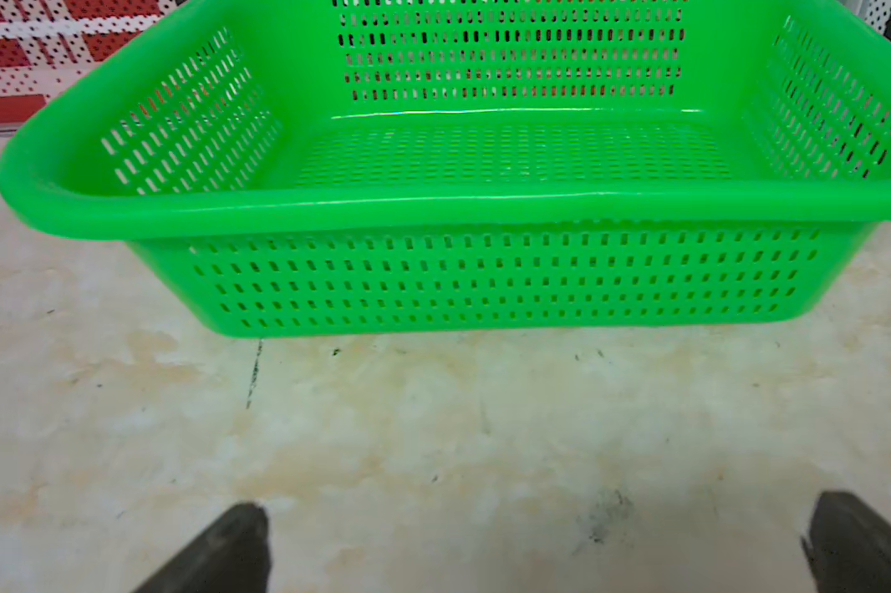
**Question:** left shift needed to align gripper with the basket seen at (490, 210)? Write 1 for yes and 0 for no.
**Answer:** 1

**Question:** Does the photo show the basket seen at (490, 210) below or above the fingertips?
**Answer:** above

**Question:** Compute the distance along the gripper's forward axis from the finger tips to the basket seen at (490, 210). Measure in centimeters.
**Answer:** 11.2

